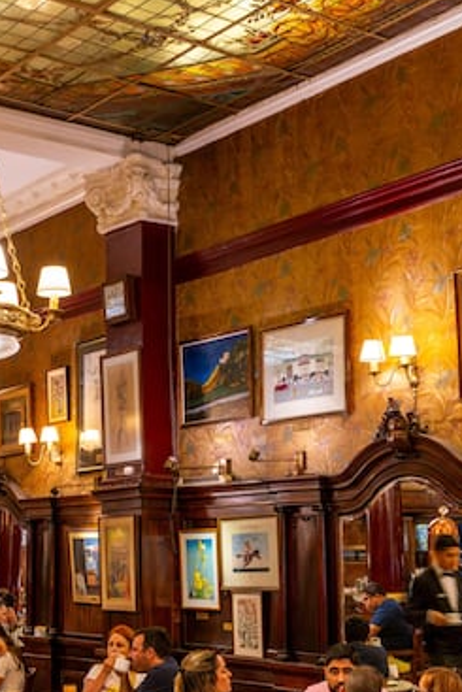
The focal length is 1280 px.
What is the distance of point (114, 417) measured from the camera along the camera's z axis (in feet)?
36.9

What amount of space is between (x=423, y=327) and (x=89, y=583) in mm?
4565

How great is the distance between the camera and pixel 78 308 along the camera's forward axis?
12.5m

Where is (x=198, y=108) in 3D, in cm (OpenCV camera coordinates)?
(-27, -199, 1062)

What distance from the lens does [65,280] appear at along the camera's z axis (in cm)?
767

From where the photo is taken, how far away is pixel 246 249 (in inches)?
412

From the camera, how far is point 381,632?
343 inches

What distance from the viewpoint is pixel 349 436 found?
30.5ft

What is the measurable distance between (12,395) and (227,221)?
12.7ft

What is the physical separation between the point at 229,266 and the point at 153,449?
169 cm

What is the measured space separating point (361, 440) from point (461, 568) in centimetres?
133

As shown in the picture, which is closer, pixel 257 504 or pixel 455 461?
pixel 455 461

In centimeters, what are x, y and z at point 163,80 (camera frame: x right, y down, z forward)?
(-54, -211, 1004)

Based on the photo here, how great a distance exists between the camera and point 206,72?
986 centimetres

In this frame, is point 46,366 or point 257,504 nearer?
point 257,504

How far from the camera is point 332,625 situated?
9.11 metres

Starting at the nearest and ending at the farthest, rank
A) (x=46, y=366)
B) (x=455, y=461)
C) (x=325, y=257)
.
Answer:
(x=455, y=461)
(x=325, y=257)
(x=46, y=366)

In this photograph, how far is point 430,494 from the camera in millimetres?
8451

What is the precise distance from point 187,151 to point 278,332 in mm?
2225

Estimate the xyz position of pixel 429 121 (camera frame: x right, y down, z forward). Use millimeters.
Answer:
(1387, -1572, 8907)

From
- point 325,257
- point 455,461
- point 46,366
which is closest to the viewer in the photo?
point 455,461

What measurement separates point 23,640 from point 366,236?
560cm

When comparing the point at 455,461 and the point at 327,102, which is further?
the point at 327,102
